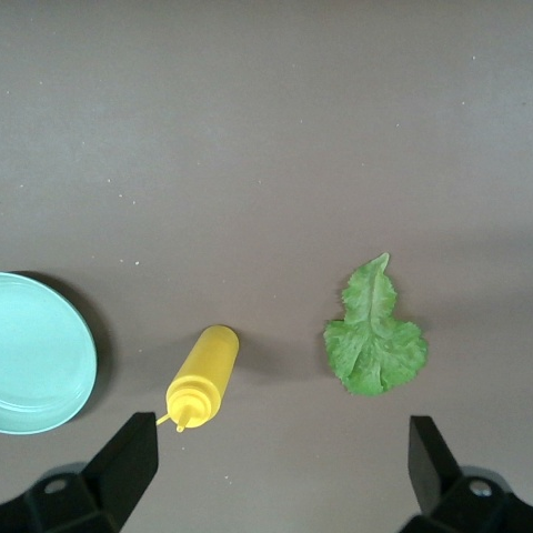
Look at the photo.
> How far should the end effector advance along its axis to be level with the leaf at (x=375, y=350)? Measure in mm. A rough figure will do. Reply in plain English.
In the gripper's forward direction, the gap from the tips to the leaf at (x=375, y=350) measures 328mm.
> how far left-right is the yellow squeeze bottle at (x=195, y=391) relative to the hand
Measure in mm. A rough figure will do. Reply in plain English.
Lining my fingers up with the yellow squeeze bottle at (x=195, y=391) takes a sideways move of 88mm left.
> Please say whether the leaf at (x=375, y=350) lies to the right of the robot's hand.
yes
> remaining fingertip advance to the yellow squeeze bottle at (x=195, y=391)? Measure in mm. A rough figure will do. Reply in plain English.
Along where the gripper points, the separation between its tips and the yellow squeeze bottle at (x=195, y=391) is 191mm.
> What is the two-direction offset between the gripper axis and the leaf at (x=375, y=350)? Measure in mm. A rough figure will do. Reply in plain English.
The in-plane displacement from the gripper axis to the leaf at (x=375, y=350) amounts to 84mm right and 74mm down.
